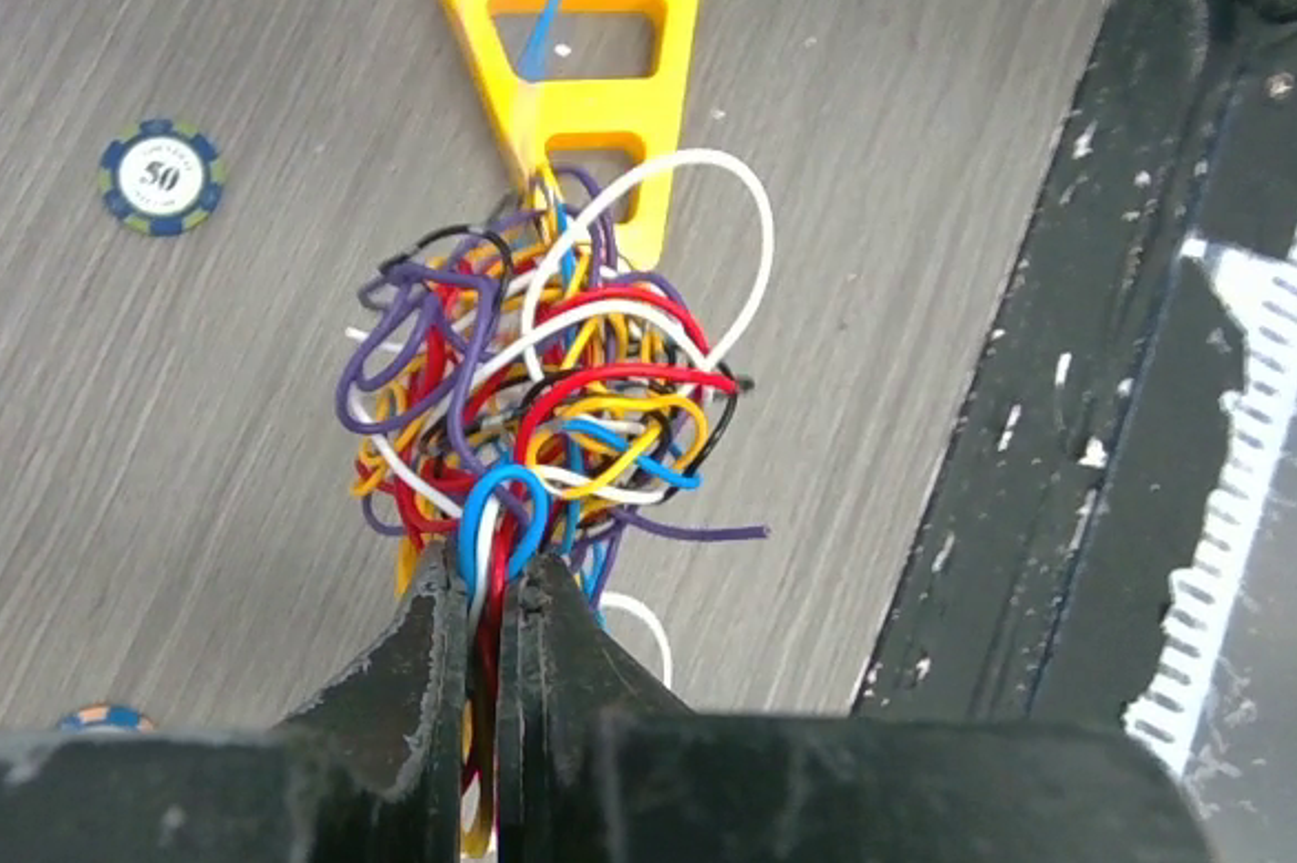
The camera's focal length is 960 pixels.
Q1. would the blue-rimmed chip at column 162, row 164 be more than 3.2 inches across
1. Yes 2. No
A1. 2

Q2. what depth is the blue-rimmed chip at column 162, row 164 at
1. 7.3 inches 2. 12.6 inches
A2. 2

